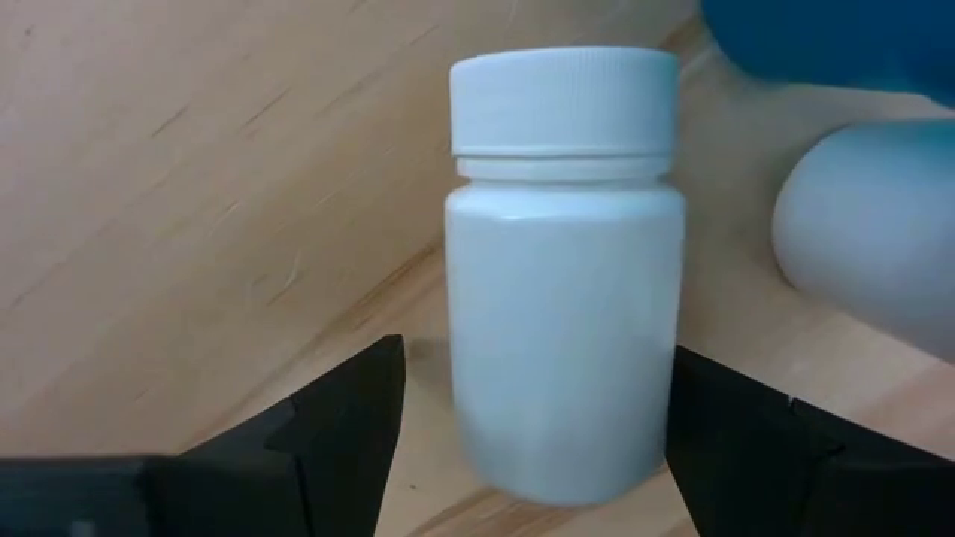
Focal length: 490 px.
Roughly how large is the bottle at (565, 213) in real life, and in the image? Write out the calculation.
Real span: about 7.0 cm
Edges: (565, 48), (565, 504)
Span in pixels = 504 - 48 = 456 px
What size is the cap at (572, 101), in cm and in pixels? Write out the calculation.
Real span: about 3.4 cm
Edges: (451, 100), (676, 103)
Span in pixels = sqrt((676 - 451)^2 + (103 - 100)^2) = 225 px
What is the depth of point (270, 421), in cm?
6.7
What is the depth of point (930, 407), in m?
0.122
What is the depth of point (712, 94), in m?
0.100
